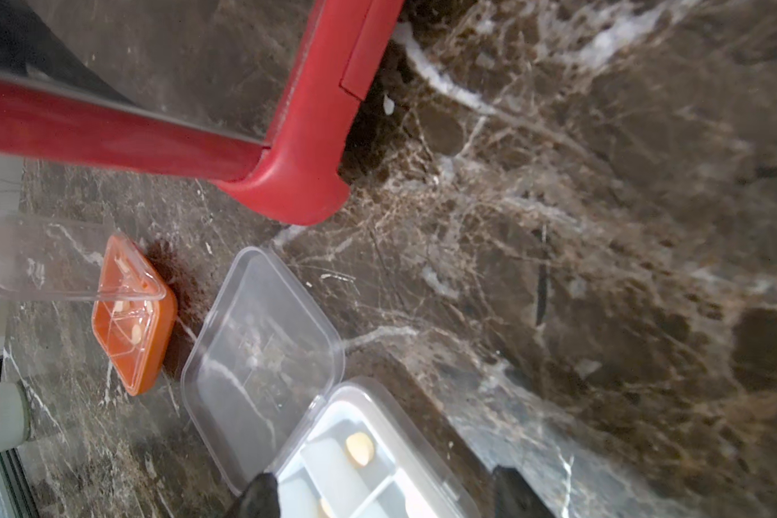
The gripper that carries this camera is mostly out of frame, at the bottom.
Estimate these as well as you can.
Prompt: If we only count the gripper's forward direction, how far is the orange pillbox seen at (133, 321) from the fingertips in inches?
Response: 4.5

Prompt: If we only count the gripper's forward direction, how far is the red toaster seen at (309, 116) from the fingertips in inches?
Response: 2.0

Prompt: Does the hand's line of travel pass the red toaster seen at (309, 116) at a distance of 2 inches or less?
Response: Nope

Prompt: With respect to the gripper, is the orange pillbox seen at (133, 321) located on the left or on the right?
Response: left

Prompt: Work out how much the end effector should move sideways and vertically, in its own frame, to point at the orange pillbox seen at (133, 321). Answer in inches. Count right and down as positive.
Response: [-5.6, 1.1]

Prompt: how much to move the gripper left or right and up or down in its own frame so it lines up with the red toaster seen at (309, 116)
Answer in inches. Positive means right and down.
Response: [-0.9, -3.1]

